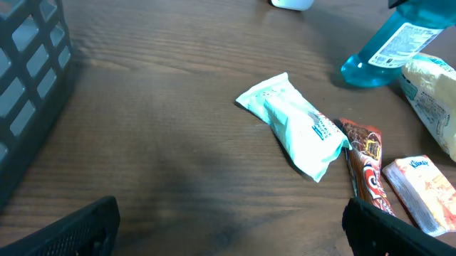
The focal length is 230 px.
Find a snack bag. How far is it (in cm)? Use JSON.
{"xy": [312, 139], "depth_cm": 22.9}
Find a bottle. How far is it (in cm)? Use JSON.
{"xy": [422, 17], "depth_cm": 22.8}
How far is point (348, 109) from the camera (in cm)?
31.6
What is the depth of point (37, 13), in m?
0.154
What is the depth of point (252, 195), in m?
0.216
